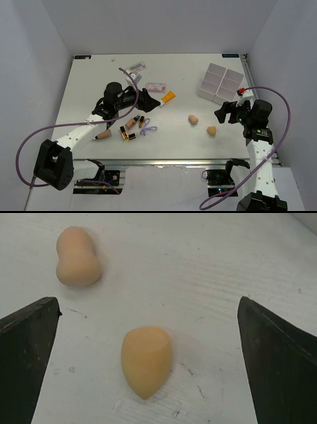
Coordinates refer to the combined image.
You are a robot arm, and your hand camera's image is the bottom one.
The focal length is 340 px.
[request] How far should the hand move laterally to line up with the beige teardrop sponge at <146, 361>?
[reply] left: 0.6 centimeters
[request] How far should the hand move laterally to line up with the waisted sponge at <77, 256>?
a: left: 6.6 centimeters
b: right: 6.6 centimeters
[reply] a
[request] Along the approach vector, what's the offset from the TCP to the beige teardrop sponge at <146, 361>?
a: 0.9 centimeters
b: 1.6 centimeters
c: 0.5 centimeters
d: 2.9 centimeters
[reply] d
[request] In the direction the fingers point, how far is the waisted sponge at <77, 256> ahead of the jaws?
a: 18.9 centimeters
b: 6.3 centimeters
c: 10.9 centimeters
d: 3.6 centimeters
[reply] c
